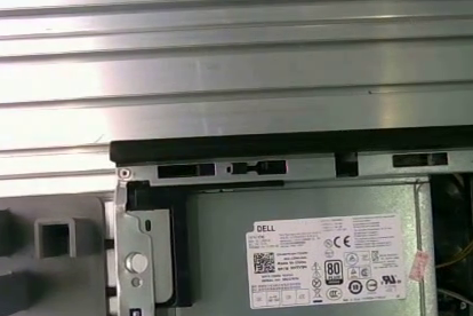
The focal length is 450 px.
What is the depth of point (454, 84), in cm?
38.6
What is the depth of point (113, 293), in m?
0.375
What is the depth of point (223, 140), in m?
0.212
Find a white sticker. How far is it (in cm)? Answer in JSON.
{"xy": [333, 259], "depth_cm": 22.2}
